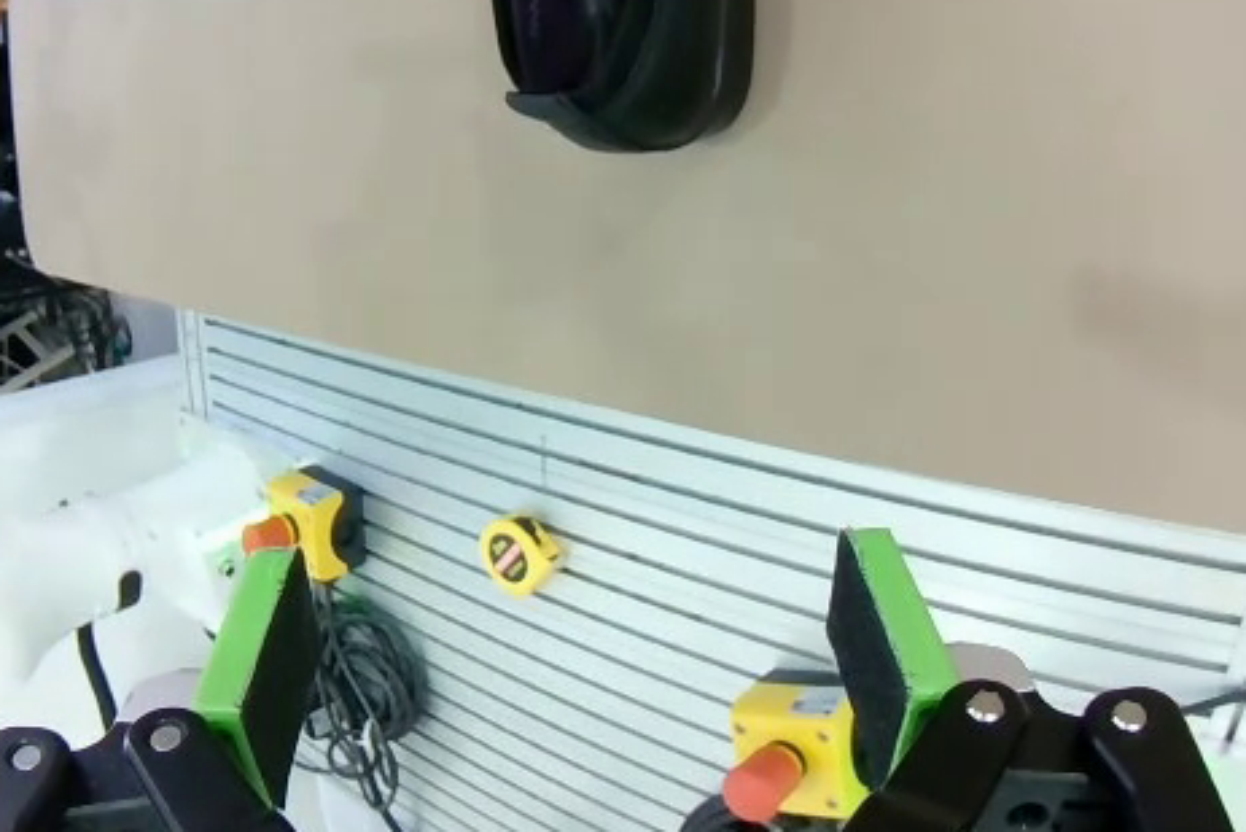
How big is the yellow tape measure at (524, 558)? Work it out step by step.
Physical span: about 6.1 cm
Edge pixels: (490, 524), (547, 581)
Span in pixels = sqrt((547 - 490)^2 + (581 - 524)^2) = 81 px
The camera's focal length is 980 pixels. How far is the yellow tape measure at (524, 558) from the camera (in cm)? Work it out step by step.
Depth = focal length * physical span / span in pixels = 980 * 6.1 / 81 = 73.8 cm
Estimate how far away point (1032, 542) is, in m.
0.473
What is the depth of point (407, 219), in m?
0.538
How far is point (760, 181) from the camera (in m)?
0.396
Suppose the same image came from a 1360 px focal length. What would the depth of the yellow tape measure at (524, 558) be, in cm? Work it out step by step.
Depth = focal length * physical span / span in pixels = 1360 * 6.1 / 81 = 102.4 cm
